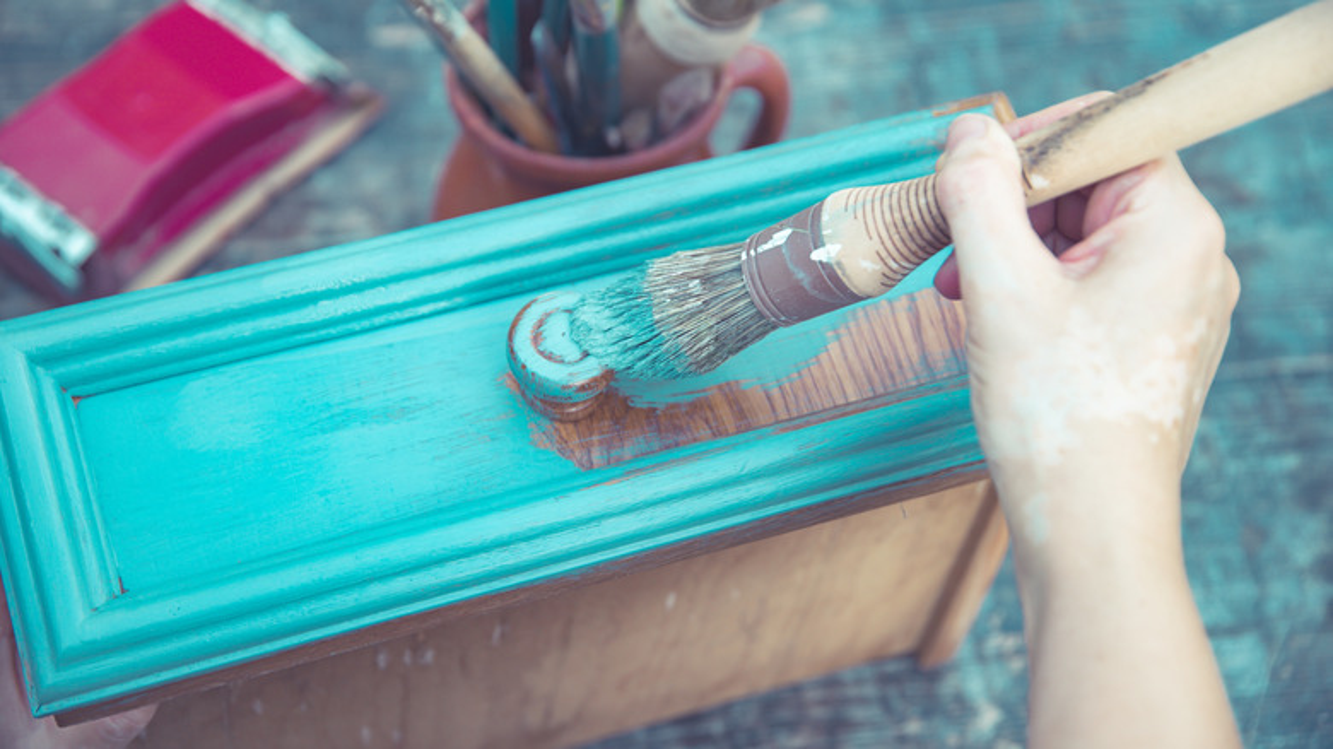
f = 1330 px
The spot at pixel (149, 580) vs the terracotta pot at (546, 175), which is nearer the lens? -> Between the spot at pixel (149, 580) and the terracotta pot at (546, 175), the lens is nearest to the spot at pixel (149, 580).
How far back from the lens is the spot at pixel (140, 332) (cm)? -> From the lens, the spot at pixel (140, 332) is about 36.8 cm away.
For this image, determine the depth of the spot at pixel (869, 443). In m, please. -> Measured from the camera, the spot at pixel (869, 443) is 0.368 m away.
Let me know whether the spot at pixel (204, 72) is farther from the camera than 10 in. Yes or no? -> yes
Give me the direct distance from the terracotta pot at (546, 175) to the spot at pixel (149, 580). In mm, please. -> The segment joining the terracotta pot at (546, 175) and the spot at pixel (149, 580) has a length of 174 mm.
